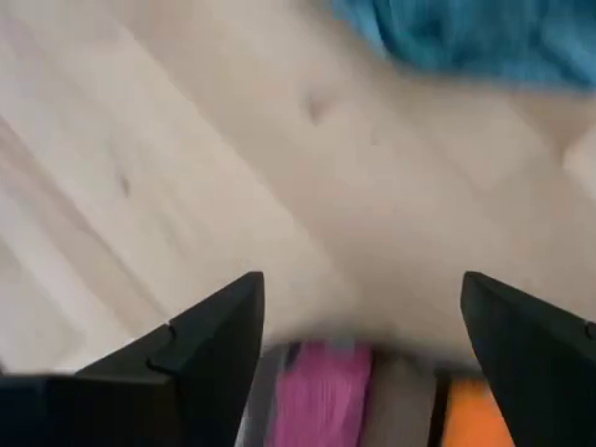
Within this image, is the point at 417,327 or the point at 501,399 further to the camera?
the point at 417,327

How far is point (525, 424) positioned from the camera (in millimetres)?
77

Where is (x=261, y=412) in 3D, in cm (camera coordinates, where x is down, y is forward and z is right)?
(10.8, 23.4, -2.1)

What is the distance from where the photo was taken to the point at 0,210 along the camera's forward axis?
10.07 inches

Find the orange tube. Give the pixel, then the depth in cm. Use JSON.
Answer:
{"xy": [472, 407], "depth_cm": 21.0}

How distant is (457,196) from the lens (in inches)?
9.12

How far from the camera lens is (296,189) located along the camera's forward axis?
240 mm

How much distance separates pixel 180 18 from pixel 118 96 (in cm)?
6.1

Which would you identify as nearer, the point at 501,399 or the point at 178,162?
the point at 501,399

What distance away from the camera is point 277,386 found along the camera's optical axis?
228mm

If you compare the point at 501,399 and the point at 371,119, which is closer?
the point at 501,399

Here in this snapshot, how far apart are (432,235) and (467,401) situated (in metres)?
0.093

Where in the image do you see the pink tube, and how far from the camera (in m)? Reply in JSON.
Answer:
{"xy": [327, 391], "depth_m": 0.215}

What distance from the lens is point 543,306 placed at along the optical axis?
8.0 centimetres

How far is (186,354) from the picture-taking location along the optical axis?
6.5 cm

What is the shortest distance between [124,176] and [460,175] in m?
0.200

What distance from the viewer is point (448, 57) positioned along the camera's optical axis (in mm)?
222

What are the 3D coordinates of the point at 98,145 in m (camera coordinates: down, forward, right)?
(-0.047, 0.253, -0.119)

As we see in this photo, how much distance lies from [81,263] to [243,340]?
19.8 cm
